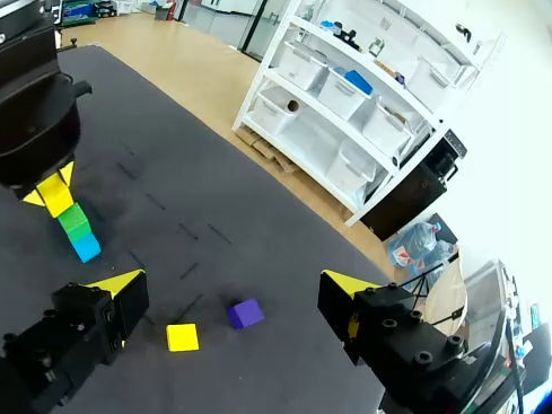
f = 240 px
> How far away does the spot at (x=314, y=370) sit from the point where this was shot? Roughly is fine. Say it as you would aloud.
Two hundred eighty-four millimetres
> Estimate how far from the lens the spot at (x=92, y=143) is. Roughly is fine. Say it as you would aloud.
Three hundred eleven millimetres
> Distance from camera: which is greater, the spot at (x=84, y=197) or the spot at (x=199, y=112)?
The spot at (x=199, y=112)
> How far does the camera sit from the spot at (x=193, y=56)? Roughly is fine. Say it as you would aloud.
Two thousand one hundred thirty millimetres
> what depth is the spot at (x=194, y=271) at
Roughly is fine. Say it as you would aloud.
Two hundred ninety-five millimetres
